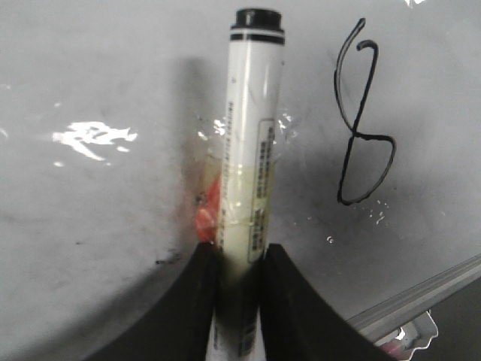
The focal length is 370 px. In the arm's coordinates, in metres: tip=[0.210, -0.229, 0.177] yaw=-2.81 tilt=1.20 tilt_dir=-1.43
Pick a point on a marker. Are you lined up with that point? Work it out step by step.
Marker: pixel (256, 48)
Spot straight below the gripper: (239, 270)
Error right in the picture ≈ -0.026 m, after correcting for the viewing angle (in raw pixels, the point is right of the landing spot)
Error up in the picture ≈ 0.022 m
Picture right, in the arm's axes = (cos(yaw), sin(yaw)) = (cos(-2.81), sin(-2.81)) = (-0.946, -0.326)
Picture up, in the arm's axes = (-sin(yaw), cos(yaw)) = (0.326, -0.946)
Move = error right × picture right + error up × picture up = -0.026 × (-0.946, -0.326) + 0.022 × (0.326, -0.946) = (0.032, -0.012) m
Target = tip + move = (0.210, -0.229) + (0.032, -0.012) = (0.242, -0.241) m
Length of the move = √(0.032² + (-0.012)²) = 0.034 m
Lined up (within 0.02 m)? 0.034 ≥ 0.02, so no
